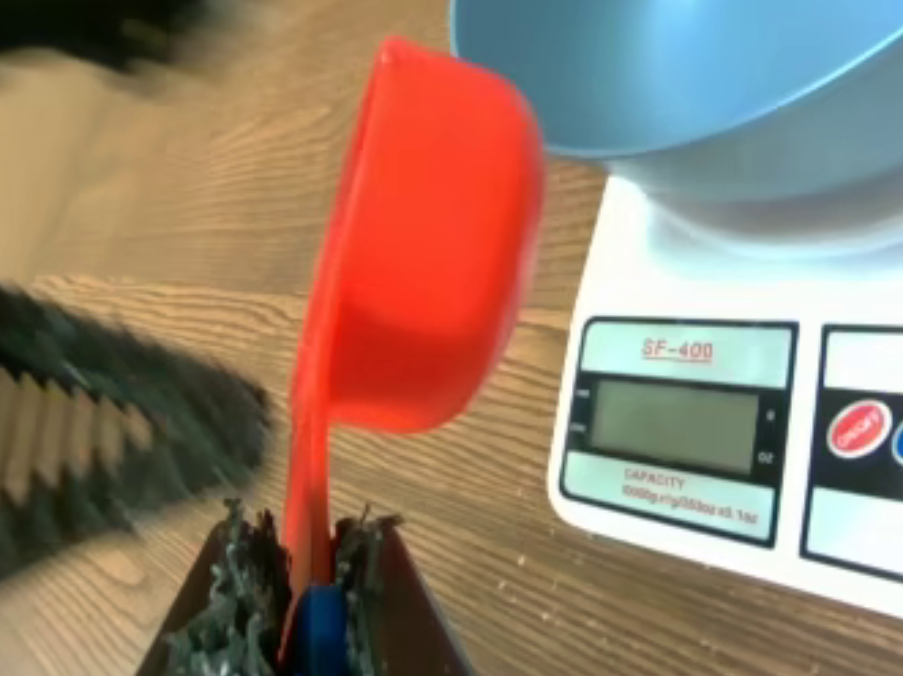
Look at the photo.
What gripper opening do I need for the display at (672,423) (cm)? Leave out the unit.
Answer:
1.9
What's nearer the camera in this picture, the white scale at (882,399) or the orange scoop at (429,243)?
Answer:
orange scoop
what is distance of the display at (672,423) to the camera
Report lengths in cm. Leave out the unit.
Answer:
24.1
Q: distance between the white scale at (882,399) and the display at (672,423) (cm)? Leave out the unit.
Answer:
5.4
